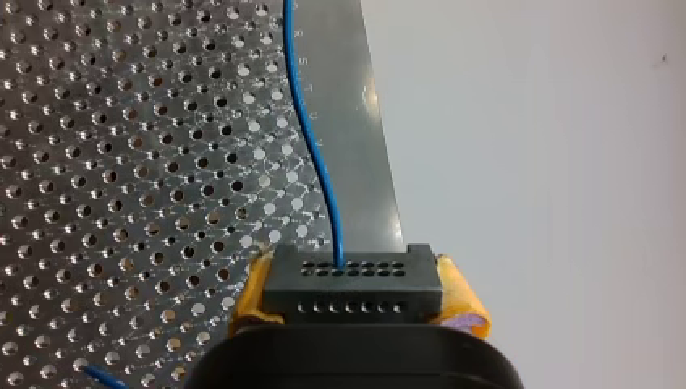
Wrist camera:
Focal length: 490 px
Would pixel (94, 154) be farther from the viewpoint than pixel (594, 263)? Reply YES or NO.
NO
Would pixel (34, 219) be farther from the viewpoint than pixel (505, 208)? Reply YES or NO.
NO
What's the camera depth reading for pixel (105, 224) (mm)?
330 millimetres
Is the camera more than 560 millimetres away from pixel (194, 107)? Reply YES or NO.
NO
How far is pixel (235, 158) from where the picture was taken (mm)?
344 millimetres
How far is pixel (34, 219) located from pixel (105, 224) (mm)?
43 millimetres
Between pixel (235, 158) and pixel (194, 107), how far is it (mm)?
44 millimetres
